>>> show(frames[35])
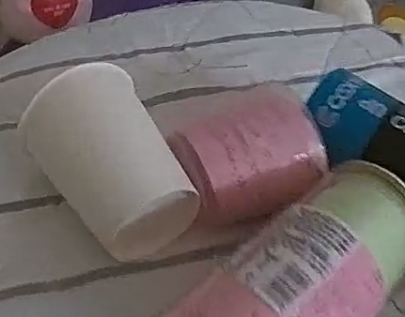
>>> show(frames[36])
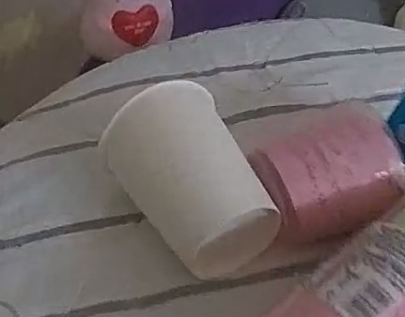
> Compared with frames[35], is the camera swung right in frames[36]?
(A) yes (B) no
(B)
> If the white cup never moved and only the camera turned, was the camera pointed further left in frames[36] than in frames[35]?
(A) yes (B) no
(A)
